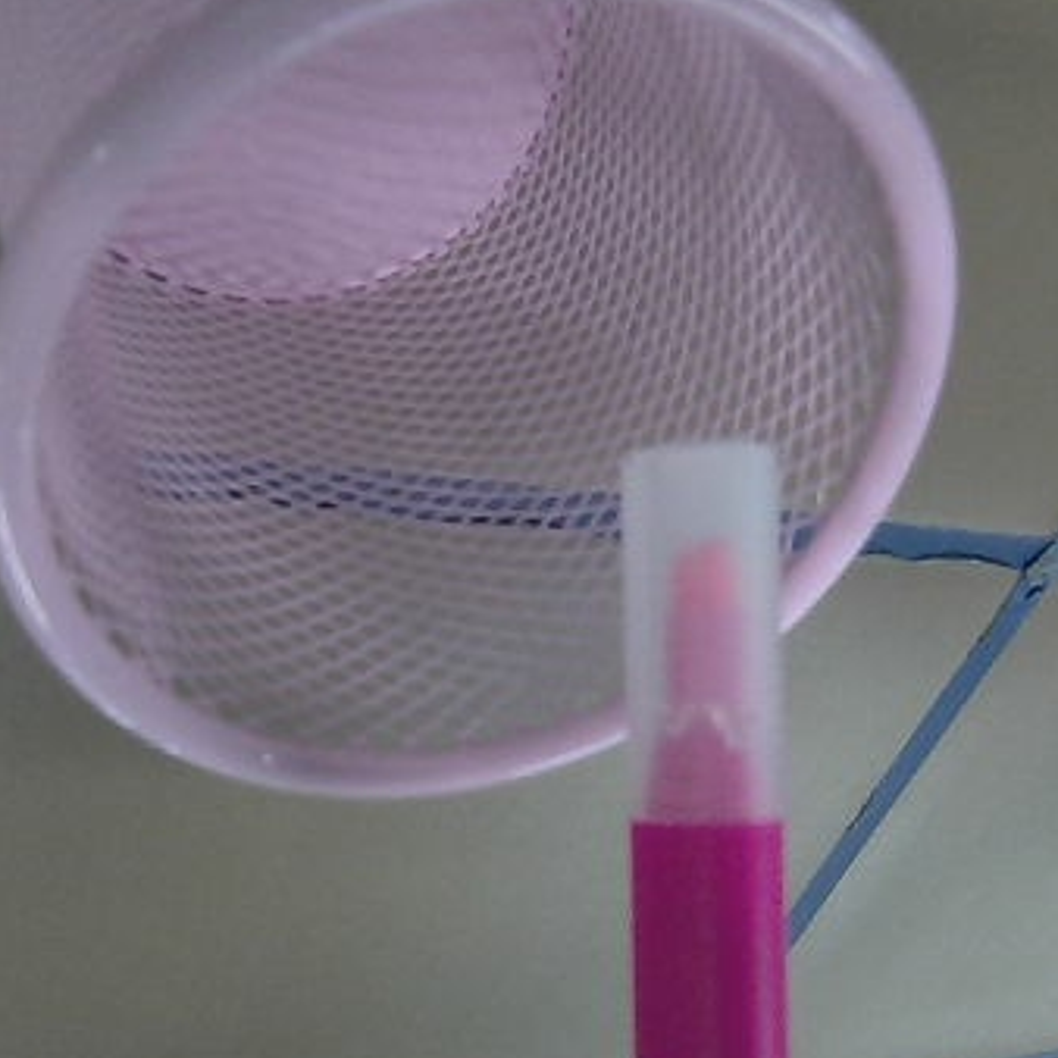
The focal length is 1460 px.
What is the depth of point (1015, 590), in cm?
34.0
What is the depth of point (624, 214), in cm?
18.7
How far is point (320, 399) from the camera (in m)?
0.203
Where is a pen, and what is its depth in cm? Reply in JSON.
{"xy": [708, 887], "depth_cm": 12.9}
